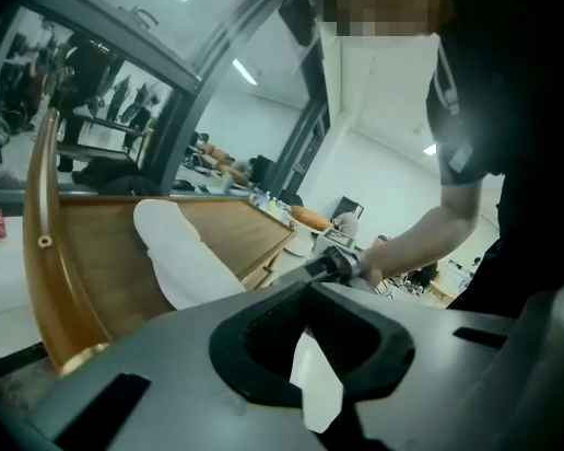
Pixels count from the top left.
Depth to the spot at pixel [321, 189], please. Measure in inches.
Estimated at 154.4 inches.
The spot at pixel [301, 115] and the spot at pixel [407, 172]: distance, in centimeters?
approx 325.7 centimeters
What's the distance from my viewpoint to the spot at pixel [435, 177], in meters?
About 3.190 meters from the camera.
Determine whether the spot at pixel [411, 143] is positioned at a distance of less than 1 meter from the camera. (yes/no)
No
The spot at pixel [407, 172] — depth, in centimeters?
I'd say 337.7 centimeters.
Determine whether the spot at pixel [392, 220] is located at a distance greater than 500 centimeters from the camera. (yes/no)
No
